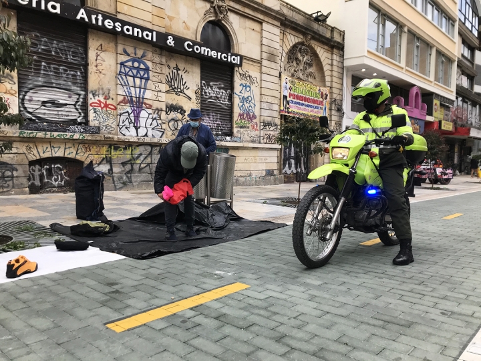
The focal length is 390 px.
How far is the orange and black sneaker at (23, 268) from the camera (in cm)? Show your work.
Edge pixels: (5, 273), (37, 263)
Actual span across the view ≈ 32.4 cm
Apparent span = √((37 − 5)² + (273 − 263)²) = 34 px
Distance from the camera = focal length × actual span ÷ apparent span = 390 × 32.4 ÷ 34 = 371.6 cm
